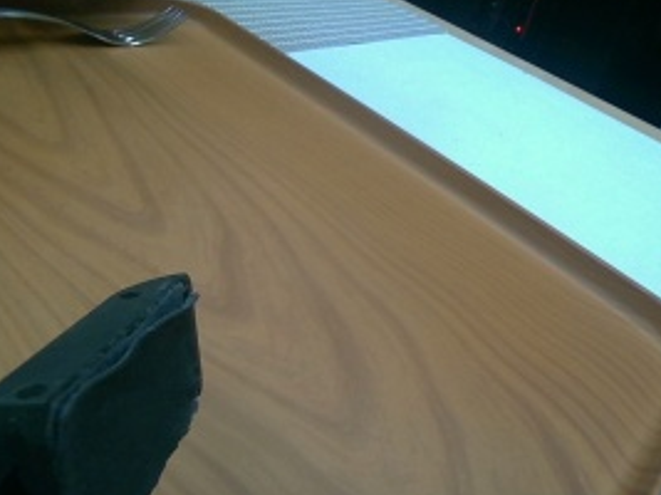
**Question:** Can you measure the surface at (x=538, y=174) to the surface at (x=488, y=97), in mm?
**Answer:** Approx. 103 millimeters.

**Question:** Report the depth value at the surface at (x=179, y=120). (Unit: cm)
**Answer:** Approx. 26.8 centimeters.

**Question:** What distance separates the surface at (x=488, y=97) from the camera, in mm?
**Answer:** Approx. 387 millimeters.

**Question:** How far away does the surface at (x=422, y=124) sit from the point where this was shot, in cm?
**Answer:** Approx. 32.8 centimeters.

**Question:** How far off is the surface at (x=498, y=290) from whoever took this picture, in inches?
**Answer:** Approx. 8.4 inches.

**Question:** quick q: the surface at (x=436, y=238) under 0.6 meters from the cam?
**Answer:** Yes.

